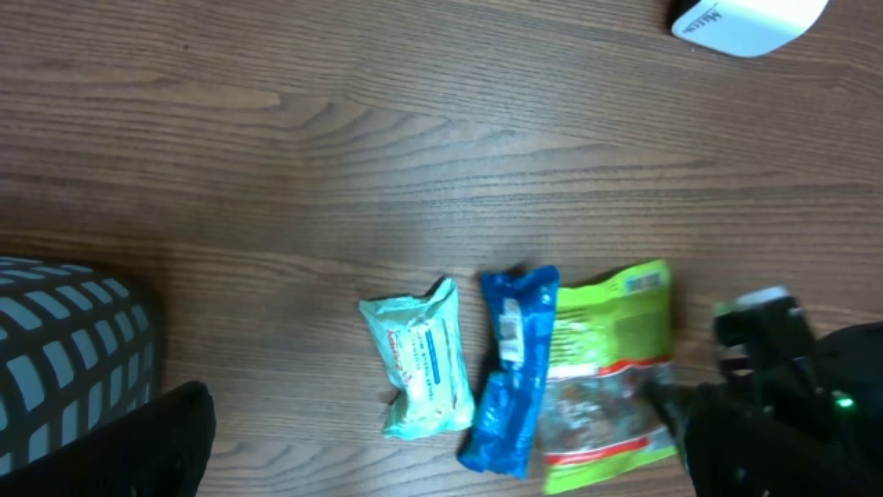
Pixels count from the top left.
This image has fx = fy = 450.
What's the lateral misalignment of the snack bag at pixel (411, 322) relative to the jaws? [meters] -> left: 0.024 meters
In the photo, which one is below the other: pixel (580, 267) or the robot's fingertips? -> the robot's fingertips
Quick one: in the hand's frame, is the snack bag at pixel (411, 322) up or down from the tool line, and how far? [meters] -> down: 0.127 meters
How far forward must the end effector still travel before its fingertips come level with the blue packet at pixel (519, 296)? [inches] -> 8.8 inches
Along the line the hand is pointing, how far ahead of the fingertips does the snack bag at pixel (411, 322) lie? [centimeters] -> 21.1 centimeters
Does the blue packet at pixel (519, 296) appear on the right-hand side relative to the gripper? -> yep
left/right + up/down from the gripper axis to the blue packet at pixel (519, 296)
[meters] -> right: 0.059 meters and down: 0.111 meters
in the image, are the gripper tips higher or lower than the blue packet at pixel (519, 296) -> lower
